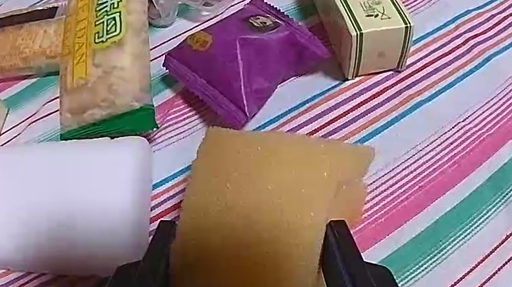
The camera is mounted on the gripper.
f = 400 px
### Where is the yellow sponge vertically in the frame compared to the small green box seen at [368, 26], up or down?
Down.

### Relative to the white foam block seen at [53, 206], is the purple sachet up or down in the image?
Up.

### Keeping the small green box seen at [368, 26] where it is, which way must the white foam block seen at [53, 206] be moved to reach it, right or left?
Right.

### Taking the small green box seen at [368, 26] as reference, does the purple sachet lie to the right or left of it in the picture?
Left.

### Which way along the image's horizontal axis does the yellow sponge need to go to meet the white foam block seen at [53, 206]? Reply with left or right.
Left.

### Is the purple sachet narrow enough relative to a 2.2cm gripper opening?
No.

